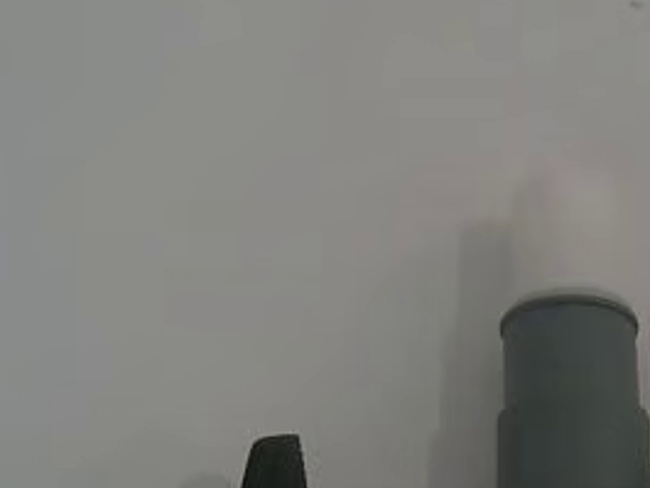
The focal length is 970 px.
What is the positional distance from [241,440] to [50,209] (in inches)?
2.78

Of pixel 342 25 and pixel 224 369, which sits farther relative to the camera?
pixel 342 25

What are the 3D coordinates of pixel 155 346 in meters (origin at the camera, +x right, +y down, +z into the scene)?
(-0.033, 0.021, 0.199)

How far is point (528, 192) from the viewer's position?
20.1 centimetres

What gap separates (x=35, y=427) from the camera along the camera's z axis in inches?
7.63

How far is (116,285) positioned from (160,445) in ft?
0.122

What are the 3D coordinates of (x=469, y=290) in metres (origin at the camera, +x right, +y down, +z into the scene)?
(0.029, 0.009, 0.192)

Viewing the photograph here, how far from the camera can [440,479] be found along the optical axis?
17.4 centimetres

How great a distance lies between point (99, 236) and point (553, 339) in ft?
0.340

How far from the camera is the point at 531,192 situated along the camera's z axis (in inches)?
7.92

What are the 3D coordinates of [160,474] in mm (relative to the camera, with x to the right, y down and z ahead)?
(-30, 43, 184)

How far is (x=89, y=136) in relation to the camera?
0.229 m

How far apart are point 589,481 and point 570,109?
95mm

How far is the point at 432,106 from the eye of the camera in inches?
8.55

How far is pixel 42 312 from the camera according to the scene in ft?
0.680

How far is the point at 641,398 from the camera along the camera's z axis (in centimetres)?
17.3

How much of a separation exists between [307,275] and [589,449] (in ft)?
0.247

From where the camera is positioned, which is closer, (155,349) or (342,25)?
(155,349)

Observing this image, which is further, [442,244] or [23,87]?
[23,87]

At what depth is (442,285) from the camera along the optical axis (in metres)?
0.194
